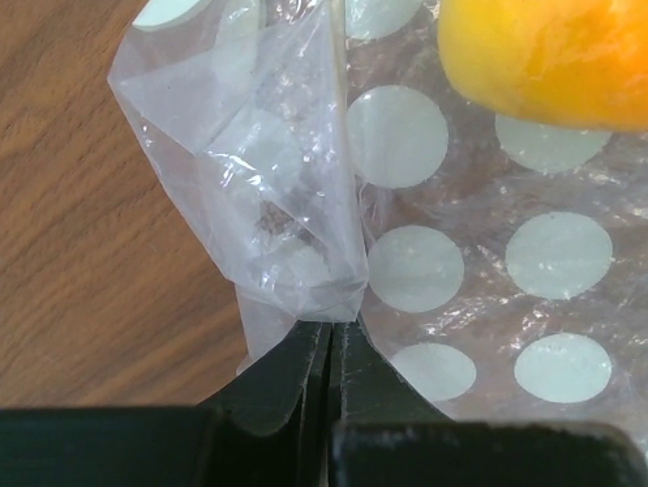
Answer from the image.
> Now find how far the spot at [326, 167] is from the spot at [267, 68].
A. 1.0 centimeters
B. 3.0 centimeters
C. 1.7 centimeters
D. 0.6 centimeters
B
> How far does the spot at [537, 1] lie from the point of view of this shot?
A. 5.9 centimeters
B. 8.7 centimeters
B
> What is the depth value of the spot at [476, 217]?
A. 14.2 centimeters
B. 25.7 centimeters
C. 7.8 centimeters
A
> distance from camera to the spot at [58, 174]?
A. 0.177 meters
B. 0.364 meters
A
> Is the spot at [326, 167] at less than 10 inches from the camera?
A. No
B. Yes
B
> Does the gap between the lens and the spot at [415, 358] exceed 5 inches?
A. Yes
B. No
A
